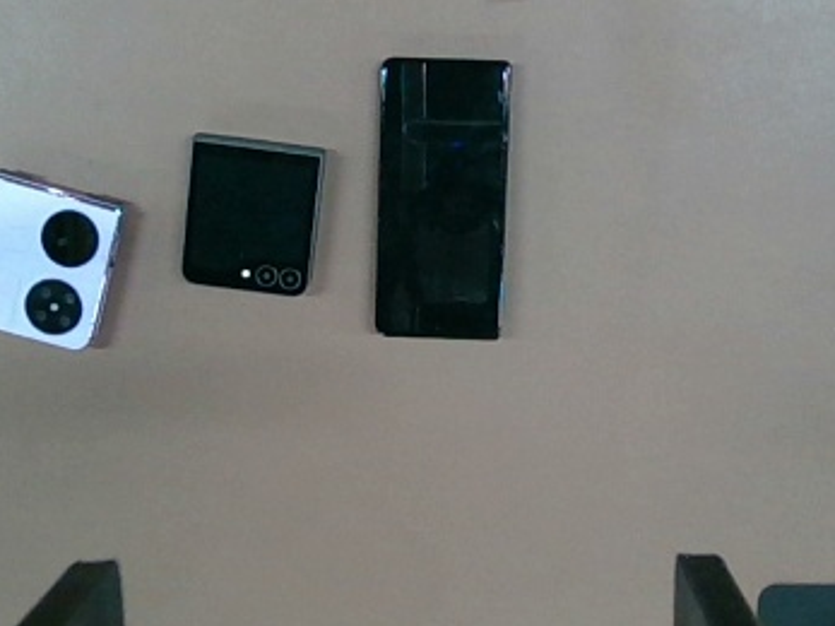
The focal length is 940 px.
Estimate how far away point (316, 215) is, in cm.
52.1
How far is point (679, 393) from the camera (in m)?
0.550
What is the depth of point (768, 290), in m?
0.542
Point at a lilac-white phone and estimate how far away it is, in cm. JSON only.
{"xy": [46, 261], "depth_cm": 51.7}
